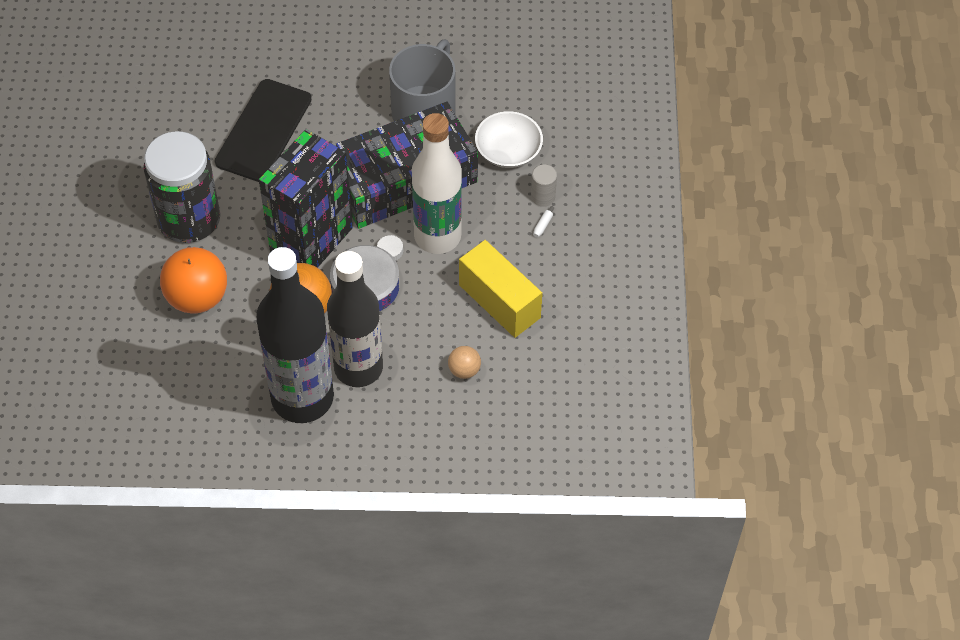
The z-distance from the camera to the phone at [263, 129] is two hundred forty-four centimetres.
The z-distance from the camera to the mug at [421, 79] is two hundred forty-seven centimetres.
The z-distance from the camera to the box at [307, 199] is two hundred twenty centimetres.
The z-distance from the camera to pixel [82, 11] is two hundred fifty-five centimetres.
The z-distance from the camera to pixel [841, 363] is three hundred twenty-seven centimetres.
